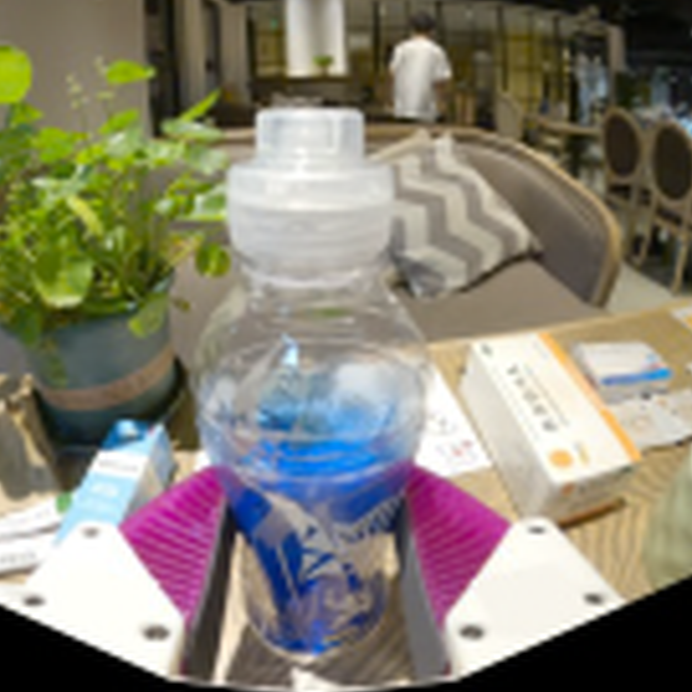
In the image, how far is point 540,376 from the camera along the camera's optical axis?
1.036ft

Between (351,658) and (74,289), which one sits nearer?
(351,658)

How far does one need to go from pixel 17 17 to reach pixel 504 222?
2050 millimetres

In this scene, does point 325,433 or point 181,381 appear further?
point 181,381

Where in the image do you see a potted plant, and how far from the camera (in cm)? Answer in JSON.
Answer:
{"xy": [58, 222], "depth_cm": 21.9}

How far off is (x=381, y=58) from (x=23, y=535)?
21.251 ft

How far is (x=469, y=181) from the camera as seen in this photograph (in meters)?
1.105

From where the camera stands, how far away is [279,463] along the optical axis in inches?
3.77

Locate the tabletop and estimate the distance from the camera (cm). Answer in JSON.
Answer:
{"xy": [648, 479], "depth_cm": 27.7}

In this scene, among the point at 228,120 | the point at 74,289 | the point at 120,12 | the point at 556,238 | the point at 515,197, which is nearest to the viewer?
the point at 74,289

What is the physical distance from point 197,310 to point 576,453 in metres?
0.846

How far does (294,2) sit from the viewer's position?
3870mm

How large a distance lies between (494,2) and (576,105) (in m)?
2.026

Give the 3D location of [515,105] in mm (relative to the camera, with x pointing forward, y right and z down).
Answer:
(3201, 1481, -1981)

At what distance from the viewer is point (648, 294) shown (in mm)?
2138

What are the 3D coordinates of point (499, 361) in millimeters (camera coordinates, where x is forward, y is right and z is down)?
(335, 119, 14)

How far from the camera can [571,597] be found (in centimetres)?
7.4

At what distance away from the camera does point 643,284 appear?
2.259 meters

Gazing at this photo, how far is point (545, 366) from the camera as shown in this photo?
327 millimetres

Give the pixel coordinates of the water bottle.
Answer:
(310,387)
